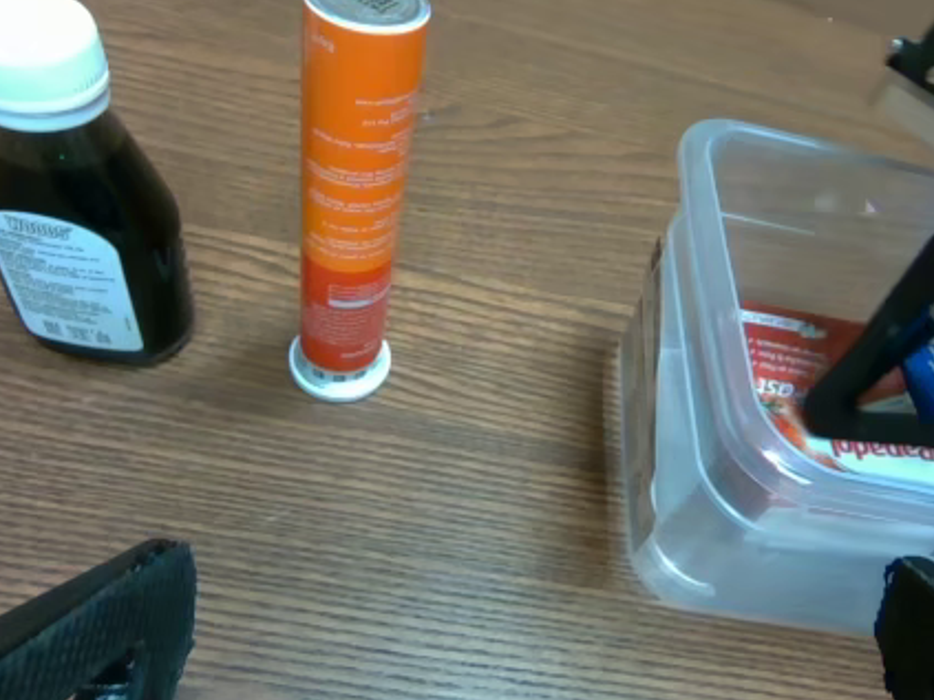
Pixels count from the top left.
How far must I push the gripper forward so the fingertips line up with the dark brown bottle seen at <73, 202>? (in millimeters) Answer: 105 millimeters.
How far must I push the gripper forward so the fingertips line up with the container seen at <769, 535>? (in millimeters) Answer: 54 millimeters.
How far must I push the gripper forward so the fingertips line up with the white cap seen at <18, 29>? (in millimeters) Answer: 100 millimeters.
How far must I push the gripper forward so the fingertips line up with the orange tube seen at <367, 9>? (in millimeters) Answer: 95 millimeters.
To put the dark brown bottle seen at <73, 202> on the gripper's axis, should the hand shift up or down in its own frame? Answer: Go up.
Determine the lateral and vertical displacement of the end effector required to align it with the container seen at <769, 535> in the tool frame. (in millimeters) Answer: It's 53 millimeters right and 40 millimeters down in the gripper's frame.
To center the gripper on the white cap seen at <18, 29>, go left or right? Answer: My answer: left.
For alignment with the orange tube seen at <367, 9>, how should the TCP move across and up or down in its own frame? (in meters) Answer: You'd move 0.035 meters left and 0.066 meters up.
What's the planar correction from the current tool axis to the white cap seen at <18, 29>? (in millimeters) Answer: Shift 114 millimeters left and 63 millimeters up.
